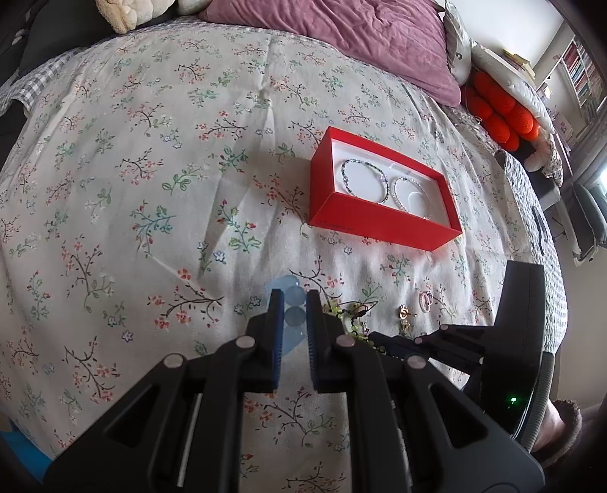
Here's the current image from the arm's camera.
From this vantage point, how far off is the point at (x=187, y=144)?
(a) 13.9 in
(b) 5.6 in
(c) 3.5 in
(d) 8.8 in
d
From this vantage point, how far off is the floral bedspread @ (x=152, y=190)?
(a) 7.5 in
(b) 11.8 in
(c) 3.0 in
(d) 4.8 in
a
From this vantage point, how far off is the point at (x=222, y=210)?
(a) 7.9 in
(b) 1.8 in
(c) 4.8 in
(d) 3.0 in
a
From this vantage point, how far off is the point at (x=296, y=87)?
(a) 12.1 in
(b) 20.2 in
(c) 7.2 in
a
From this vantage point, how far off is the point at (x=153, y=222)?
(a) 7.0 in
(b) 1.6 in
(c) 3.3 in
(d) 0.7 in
a
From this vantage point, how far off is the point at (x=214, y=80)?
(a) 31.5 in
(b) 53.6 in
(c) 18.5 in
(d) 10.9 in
d
